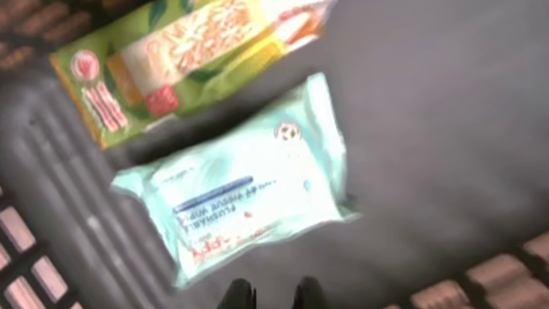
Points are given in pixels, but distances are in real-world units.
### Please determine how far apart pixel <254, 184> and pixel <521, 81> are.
167 mm.

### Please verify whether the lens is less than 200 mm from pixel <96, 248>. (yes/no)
No.

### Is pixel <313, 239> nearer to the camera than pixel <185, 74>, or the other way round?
Pixel <185, 74>.

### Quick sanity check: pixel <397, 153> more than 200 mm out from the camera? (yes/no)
Yes.

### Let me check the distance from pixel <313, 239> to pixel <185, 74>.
132 mm.

